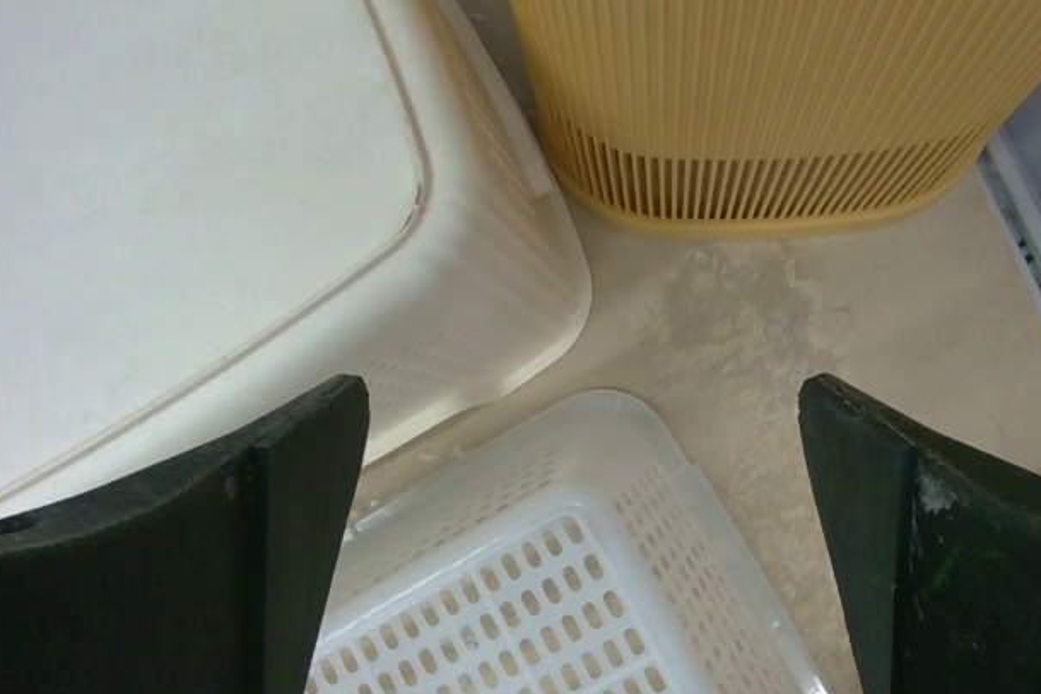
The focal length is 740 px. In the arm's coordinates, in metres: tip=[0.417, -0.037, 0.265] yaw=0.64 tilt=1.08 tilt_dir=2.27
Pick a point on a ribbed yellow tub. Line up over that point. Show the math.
Ribbed yellow tub: pixel (790, 43)
Going straight down, the gripper lands at: (644, 425)
Gap right in the picture ≈ 0.057 m
Gap up in the picture ≈ 0.111 m
Picture right, in the arm's axes = (cos(yaw), sin(yaw)) = (cos(0.64), sin(0.64)) = (0.802, 0.597)
Picture up, in the arm's axes = (-sin(yaw), cos(yaw)) = (-0.597, 0.802)
Move = gap right × picture right + gap up × picture up = 0.057 × (0.802, 0.597) + 0.111 × (-0.597, 0.802) = (-0.021, 0.123) m
Goal = tip + move = (0.417, -0.037) + (-0.021, 0.123) = (0.396, 0.086) m
Length of the move = √((-0.021)² + 0.123²) = 0.125 m
Lined up before moving (within 0.02 m)? 0.125 ≥ 0.02, so no
